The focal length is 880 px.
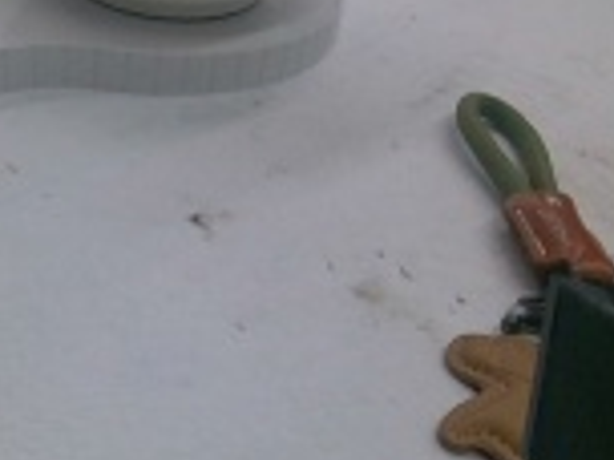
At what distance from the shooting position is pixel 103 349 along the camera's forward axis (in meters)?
0.20

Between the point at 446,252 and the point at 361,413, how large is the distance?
73mm

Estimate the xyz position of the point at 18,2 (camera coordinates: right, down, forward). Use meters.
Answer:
(-0.104, -0.082, 0.310)

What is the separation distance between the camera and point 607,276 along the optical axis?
9.80 inches

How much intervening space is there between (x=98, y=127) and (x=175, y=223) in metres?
0.05

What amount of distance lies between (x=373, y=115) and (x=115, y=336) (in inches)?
5.84

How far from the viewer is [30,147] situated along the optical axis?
0.26 metres

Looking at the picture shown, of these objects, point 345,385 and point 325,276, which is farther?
point 325,276

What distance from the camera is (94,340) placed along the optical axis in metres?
0.20

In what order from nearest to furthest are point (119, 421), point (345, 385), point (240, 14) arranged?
1. point (119, 421)
2. point (345, 385)
3. point (240, 14)

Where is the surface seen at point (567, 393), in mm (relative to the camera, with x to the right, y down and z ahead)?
(29, 19, 105)

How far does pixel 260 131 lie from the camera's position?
29.5 cm

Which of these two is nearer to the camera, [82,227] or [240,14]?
[82,227]

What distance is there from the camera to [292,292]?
231mm

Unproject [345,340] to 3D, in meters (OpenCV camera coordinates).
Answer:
(0.009, 0.027, 0.220)

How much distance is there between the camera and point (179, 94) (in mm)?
303

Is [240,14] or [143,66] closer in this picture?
[143,66]

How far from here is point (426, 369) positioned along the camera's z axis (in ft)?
0.72

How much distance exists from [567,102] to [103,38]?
17.5 centimetres

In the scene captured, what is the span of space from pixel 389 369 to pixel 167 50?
14.2 centimetres

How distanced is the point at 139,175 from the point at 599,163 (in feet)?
0.52

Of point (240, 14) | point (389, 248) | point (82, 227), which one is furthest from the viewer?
point (240, 14)

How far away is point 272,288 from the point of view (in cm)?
23.0
